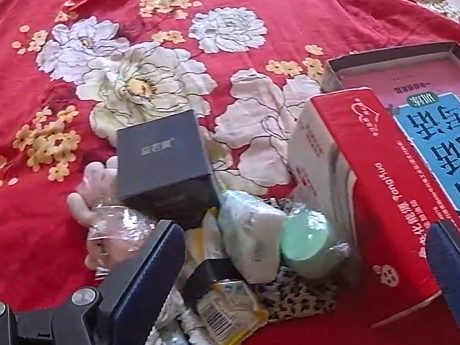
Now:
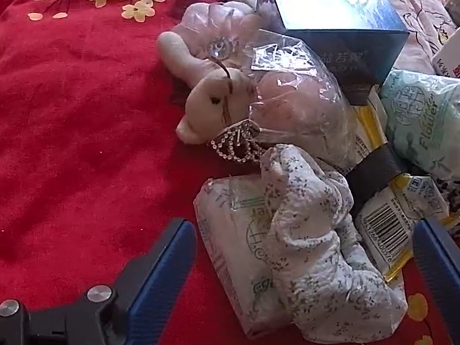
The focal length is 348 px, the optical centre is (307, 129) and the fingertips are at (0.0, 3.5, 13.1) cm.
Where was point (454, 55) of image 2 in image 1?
[294, 156]
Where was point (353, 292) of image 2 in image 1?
out of view
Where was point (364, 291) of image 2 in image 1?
out of view
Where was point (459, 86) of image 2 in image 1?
[246, 212]
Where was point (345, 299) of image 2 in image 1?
out of view
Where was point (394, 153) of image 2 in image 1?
[223, 261]
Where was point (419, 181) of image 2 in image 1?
[232, 285]
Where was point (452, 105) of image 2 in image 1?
[241, 229]
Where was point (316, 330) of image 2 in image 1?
out of view
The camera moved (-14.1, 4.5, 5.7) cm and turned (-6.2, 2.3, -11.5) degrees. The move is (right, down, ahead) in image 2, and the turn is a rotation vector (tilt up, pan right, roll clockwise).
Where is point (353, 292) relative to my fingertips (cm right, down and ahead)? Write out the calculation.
Same point in image 1: out of view, so can't triangulate
Depth ≈ 13.1 cm
Right of the camera ≈ 1.9 cm
Down from the camera ≈ 6.7 cm
From the fingertips = (right, down, depth) - fingertips = (1.9, 6.7, 13.1) - (0.0, 3.5, 13.1) = (1.9, 3.2, 0.0) cm
If I closed now, would that point be between the fingertips? no
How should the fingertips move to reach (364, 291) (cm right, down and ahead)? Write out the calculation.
Same point in image 1: out of view, so can't triangulate
Depth ≈ 13.4 cm
Right of the camera ≈ 2.4 cm
Down from the camera ≈ 6.8 cm
From the fingertips = (right, down, depth) - fingertips = (2.4, 6.8, 13.4) - (0.0, 3.5, 13.1) = (2.4, 3.3, 0.3) cm
If I closed now, would that point be between the fingertips? no
